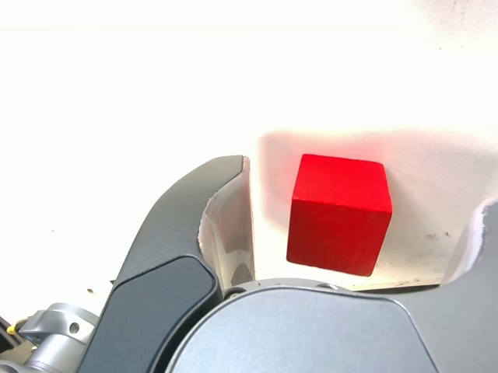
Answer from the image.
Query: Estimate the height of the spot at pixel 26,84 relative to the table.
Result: 0 mm.
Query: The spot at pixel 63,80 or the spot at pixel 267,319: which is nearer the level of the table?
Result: The spot at pixel 63,80.
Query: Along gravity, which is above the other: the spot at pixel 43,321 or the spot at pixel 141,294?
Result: The spot at pixel 141,294.
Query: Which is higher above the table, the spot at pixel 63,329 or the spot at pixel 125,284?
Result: The spot at pixel 125,284.
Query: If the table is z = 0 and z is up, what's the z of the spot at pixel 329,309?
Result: 106 mm.
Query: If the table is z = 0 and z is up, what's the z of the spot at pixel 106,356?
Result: 122 mm.
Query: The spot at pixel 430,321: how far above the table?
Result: 104 mm.
